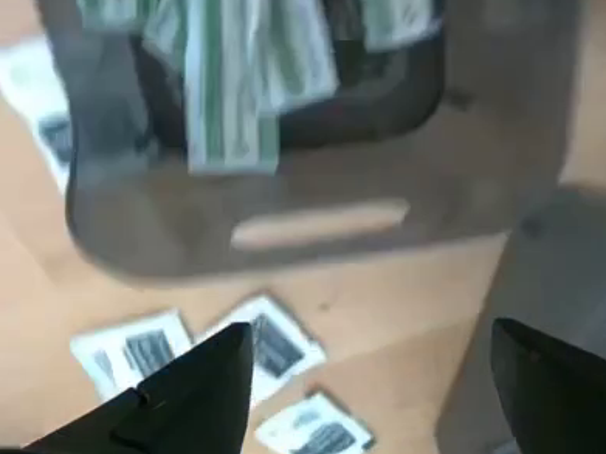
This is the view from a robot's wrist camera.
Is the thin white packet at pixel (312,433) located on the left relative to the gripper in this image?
yep
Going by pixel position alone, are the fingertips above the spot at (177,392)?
Yep.
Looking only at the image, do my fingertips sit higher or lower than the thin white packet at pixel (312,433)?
Higher.
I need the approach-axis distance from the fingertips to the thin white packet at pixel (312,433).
13.8 centimeters.
